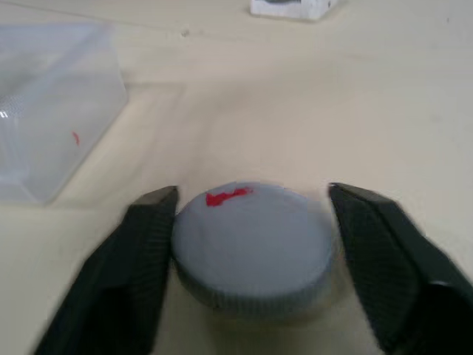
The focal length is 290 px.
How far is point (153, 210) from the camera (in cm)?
7.7
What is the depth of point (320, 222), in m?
0.09
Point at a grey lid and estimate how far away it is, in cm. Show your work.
Position in the image: (251, 248)
Edges: (172, 242), (334, 258)
Size in the image = sqrt((334 - 172)^2 + (258 - 242)^2) = 163 px
True size: about 4.7 cm
Distance = focal length * true size / size in the image = 290 * 4.7 / 163 = 8.4 cm
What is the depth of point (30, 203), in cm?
13.7
